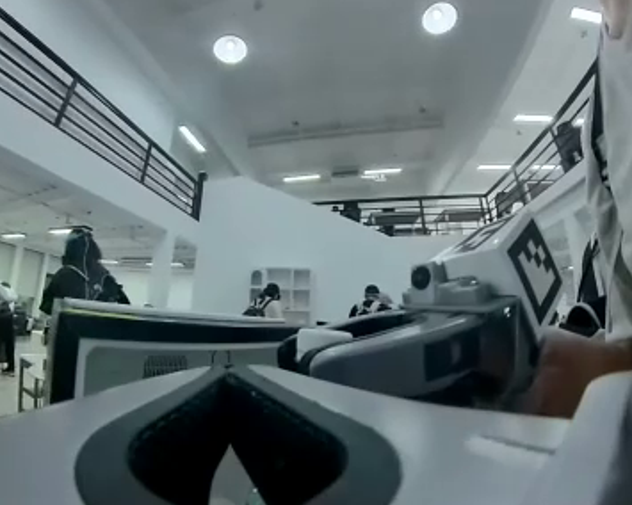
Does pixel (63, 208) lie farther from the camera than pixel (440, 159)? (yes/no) No
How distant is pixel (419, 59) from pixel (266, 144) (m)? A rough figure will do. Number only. 4.2
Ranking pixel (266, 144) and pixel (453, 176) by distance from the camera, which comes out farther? pixel (453, 176)
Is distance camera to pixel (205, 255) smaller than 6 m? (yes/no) Yes
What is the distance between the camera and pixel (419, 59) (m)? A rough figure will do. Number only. 4.6
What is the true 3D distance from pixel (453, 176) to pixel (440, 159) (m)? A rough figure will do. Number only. 0.9
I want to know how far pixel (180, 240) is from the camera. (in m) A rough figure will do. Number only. 4.2
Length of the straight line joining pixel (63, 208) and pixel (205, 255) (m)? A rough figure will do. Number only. 2.5
